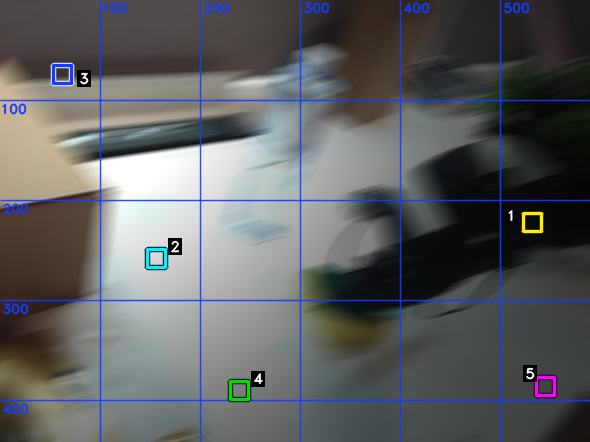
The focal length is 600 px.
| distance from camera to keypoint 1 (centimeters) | 49.3 |
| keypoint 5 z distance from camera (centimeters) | 67.5 |
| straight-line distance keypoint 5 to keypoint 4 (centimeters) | 36.4 |
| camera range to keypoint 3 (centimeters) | 77.6 |
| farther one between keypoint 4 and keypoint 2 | keypoint 2 |
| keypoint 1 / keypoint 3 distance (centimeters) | 60.1 |
